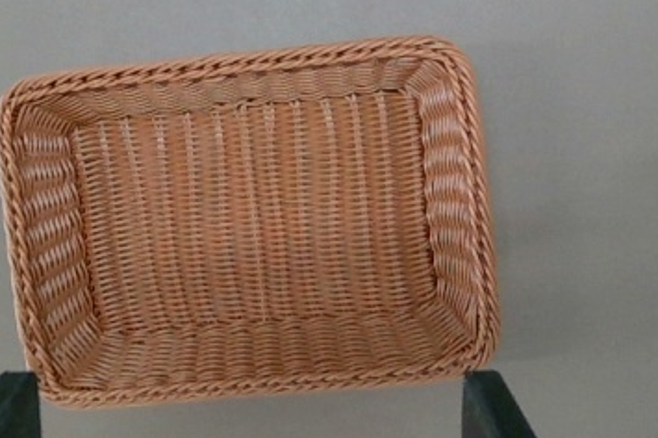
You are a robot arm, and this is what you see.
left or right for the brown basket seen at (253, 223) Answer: left
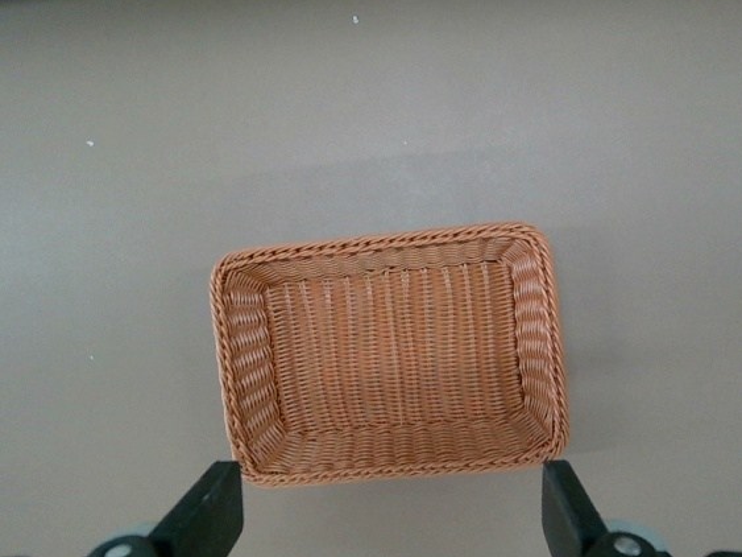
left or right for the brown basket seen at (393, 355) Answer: left
